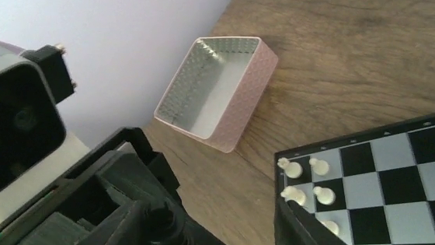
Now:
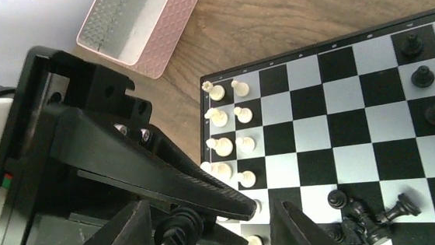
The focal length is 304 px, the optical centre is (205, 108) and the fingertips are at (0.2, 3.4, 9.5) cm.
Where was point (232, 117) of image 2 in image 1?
[311, 197]
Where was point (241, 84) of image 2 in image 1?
[321, 162]
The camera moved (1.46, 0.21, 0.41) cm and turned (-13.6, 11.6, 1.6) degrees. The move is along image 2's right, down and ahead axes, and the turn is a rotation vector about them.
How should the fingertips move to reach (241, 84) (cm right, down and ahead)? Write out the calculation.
Same point in image 1: (321, 162)
Lens distortion: small
Corrected for the turn = (321, 162) rotated by (13.6, -11.6, -1.6) degrees = (254, 86)
Parallax in x = 254 - 241 = 13 px
Pixels from centre = 254 - 205 = 49 px
Depth = (focal length × move right - pixels from centre × move ahead) / parallax = (304 × 1.46 - 49 × 0.41) / 13 = (443.84 - 20.09) / 13 = 423.75 / 13 = 32.6 cm
Right of the camera = (x - centre x) × depth / focal length = (241 - 205) × 32.6 / 304 = 3.9 cm
Down from the camera = (y - centre y) × depth / focal length = (84 - 108) × 32.6 / 304 = -2.6 cm
From the fingertips = (right, down, depth) - fingertips = (3.9, -2.6, 32.6) - (0.2, 3.4, 9.5) = (3.7, -6.0, 23.1) cm
Between the fingers? no
